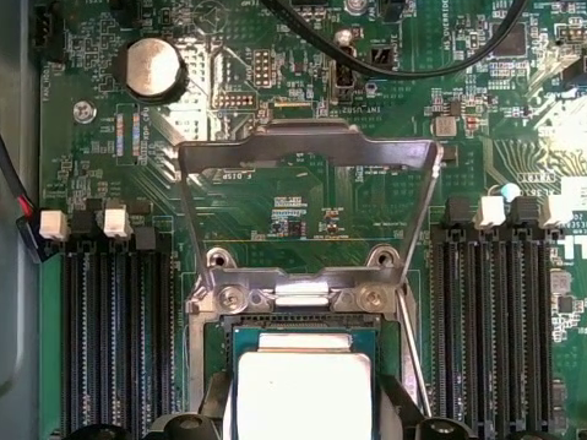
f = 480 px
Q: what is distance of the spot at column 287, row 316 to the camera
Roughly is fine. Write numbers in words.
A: one hundred fifty-eight millimetres
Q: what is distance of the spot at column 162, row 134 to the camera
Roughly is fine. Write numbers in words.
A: one hundred sixty-six millimetres
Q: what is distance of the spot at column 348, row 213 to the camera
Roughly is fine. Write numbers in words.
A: one hundred sixty-five millimetres
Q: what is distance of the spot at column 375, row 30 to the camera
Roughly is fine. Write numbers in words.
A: one hundred seventy millimetres
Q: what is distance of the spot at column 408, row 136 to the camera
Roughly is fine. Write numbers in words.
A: one hundred sixty-seven millimetres
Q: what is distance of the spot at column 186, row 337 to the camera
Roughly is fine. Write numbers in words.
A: one hundred sixty millimetres
